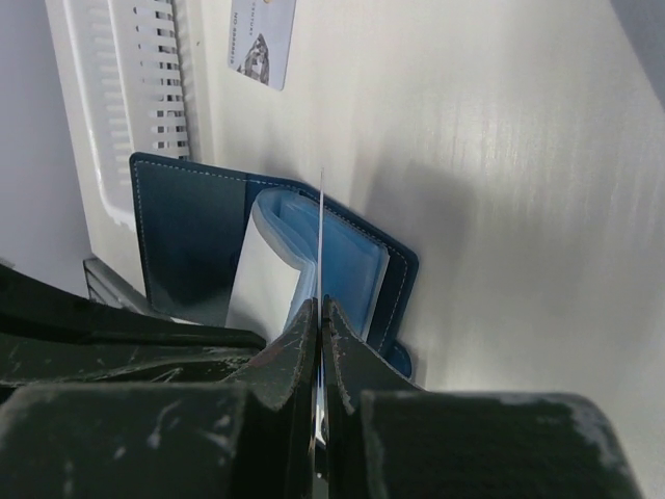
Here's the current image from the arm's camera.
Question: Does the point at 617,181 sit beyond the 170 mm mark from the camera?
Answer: No

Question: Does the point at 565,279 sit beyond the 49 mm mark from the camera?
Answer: Yes

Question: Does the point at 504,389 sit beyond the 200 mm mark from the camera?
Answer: No

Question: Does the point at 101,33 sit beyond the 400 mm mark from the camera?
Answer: No

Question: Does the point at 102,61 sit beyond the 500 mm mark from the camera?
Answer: No

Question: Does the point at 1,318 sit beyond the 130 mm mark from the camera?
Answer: Yes

